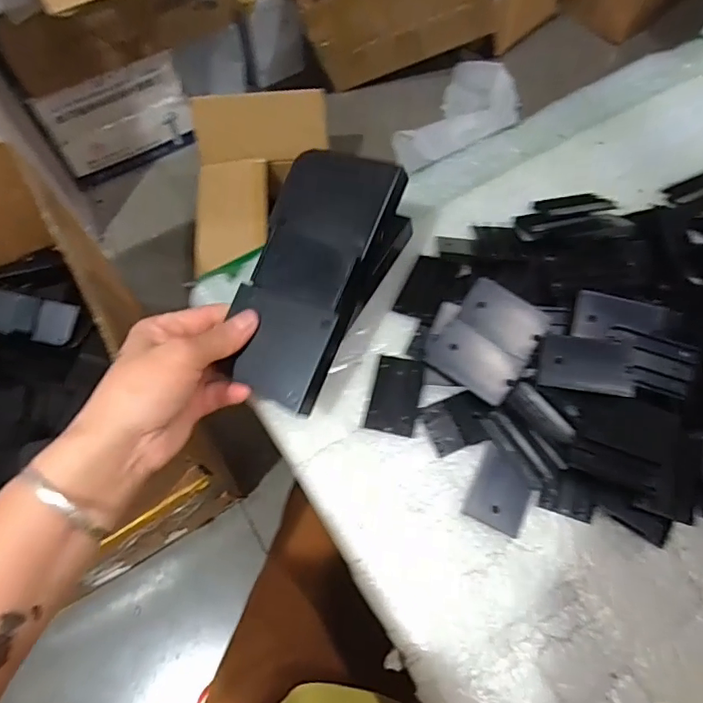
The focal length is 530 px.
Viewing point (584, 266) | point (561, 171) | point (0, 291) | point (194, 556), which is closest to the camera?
point (584, 266)

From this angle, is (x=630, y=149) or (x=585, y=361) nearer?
(x=585, y=361)

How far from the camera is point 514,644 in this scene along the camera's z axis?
30.7 centimetres

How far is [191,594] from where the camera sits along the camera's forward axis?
1062mm

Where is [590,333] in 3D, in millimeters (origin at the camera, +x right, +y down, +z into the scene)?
(159, -12, 351)

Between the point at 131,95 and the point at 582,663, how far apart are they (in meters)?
1.439

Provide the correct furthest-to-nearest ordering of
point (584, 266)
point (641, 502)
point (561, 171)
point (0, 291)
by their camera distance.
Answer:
point (0, 291)
point (561, 171)
point (584, 266)
point (641, 502)

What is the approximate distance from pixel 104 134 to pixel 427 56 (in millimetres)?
849

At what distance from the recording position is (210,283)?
40.1cm

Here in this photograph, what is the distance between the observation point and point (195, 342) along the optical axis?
11.86 inches

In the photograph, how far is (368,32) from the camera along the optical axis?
1335 mm

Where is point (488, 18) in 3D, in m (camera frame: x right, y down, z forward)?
(0.364, -0.883, 1.394)

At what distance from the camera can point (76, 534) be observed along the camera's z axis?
27.2 cm

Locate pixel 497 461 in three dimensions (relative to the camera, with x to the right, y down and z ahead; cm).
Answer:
(9.5, 7.2, 34.3)

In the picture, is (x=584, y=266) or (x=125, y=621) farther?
(x=125, y=621)

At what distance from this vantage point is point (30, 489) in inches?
10.32

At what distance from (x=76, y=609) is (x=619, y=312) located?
3.649ft

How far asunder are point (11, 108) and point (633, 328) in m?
1.290

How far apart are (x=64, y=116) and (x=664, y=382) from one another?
4.500ft

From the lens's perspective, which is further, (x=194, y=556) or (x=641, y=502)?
(x=194, y=556)

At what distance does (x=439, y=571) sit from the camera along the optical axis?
0.321 m

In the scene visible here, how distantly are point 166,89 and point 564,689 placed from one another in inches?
57.35

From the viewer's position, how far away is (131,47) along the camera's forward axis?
3.824ft
